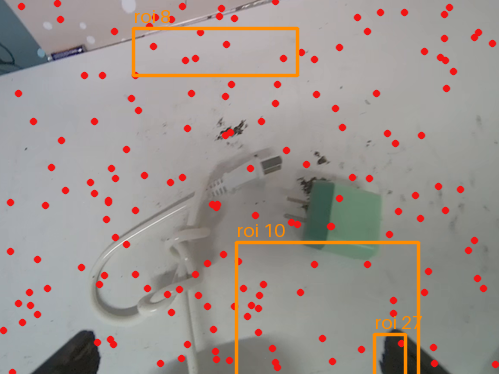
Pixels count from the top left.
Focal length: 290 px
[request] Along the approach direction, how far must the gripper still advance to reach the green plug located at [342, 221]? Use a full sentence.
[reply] The approach depth from the fingertips to the green plug located at [342, 221] is about 9.4 cm.
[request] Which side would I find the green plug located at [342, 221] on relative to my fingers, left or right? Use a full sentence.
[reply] With the gripper as reference, the green plug located at [342, 221] sits to the right.
